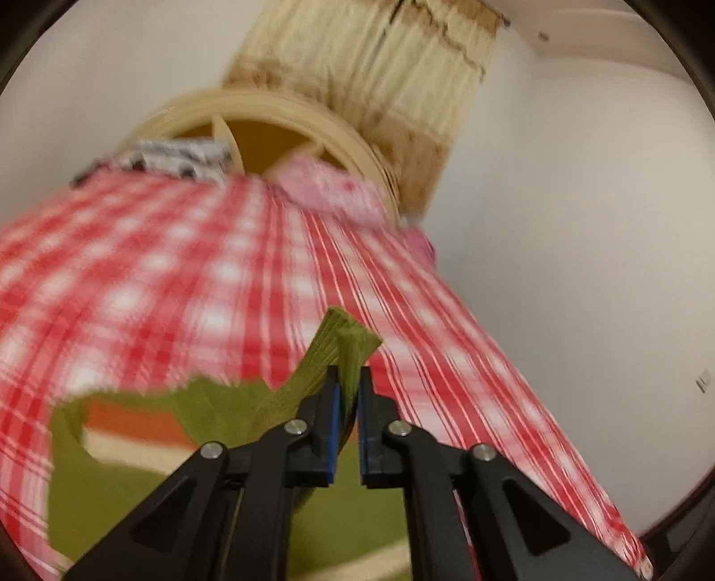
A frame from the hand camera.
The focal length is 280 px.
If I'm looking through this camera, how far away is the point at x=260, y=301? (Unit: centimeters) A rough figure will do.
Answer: ~48 centimeters
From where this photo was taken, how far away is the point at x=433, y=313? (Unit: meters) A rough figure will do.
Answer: ~0.73 meters
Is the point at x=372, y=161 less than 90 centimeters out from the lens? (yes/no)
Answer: no
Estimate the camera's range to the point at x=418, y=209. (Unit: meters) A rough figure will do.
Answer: ~1.75 meters
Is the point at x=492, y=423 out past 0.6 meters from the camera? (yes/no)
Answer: no
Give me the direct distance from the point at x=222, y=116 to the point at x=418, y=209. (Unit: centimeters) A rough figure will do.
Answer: ~138 centimeters
